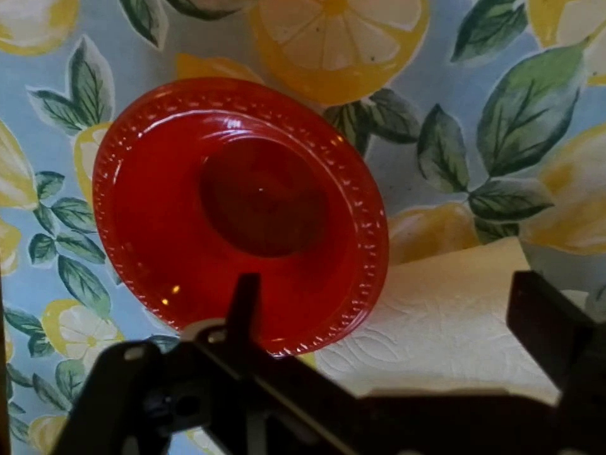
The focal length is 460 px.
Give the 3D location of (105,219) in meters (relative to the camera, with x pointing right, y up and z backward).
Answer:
(-0.099, 0.004, -0.232)

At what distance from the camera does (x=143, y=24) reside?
227 mm

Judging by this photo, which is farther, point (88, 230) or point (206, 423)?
point (88, 230)

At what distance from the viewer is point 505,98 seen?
7.93 inches

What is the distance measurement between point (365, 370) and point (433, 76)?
0.498ft

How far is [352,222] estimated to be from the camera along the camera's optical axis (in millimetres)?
195

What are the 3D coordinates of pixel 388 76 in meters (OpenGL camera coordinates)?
(0.039, 0.068, -0.210)

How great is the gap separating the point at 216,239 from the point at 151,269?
0.137 feet

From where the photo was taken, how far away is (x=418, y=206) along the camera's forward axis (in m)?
0.234

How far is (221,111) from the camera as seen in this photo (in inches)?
7.42

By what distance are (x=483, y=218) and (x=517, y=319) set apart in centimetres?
8.2

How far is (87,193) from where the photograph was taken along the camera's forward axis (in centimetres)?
28.7

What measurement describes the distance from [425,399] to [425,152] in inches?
5.80

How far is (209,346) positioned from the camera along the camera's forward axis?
0.365 ft

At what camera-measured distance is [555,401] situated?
0.210m

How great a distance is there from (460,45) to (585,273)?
0.128m

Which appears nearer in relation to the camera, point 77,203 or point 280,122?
point 280,122

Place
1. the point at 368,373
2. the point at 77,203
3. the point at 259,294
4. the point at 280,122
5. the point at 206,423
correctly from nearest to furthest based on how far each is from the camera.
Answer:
the point at 206,423, the point at 259,294, the point at 280,122, the point at 368,373, the point at 77,203

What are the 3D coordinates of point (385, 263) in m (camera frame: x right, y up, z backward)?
(0.036, -0.016, -0.202)

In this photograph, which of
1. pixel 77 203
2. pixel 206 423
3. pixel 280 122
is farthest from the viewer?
pixel 77 203

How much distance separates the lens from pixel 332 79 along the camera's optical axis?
216 mm

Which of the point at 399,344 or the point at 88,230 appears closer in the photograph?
the point at 399,344

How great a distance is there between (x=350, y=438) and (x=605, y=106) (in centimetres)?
18.8
